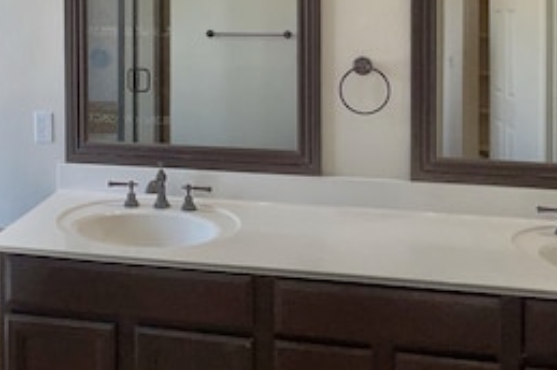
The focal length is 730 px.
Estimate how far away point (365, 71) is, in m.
2.380
